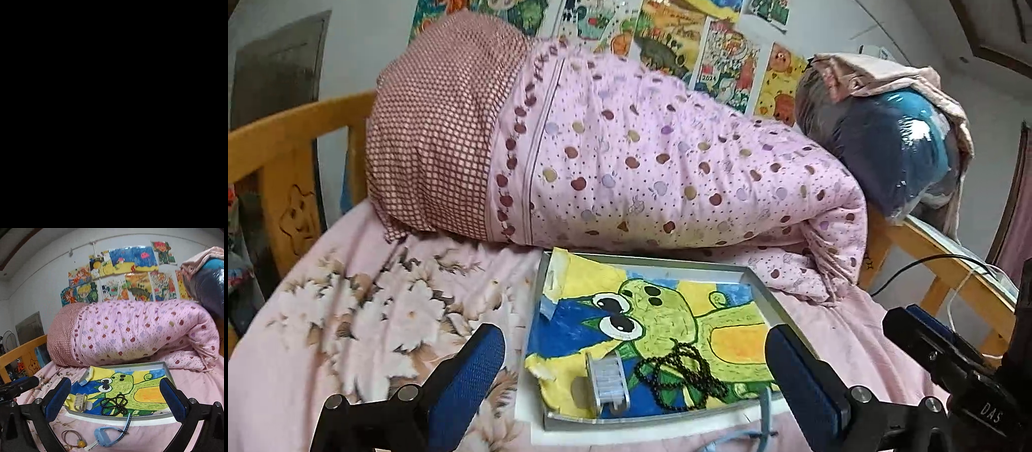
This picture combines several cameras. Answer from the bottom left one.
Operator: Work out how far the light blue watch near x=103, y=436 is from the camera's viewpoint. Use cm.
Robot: About 16.7cm
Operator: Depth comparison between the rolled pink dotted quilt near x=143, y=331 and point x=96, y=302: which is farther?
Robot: Point x=96, y=302
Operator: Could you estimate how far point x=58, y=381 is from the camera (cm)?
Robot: About 46.3cm
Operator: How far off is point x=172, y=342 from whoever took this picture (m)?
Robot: About 0.410m
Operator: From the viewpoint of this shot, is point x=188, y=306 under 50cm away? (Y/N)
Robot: Y
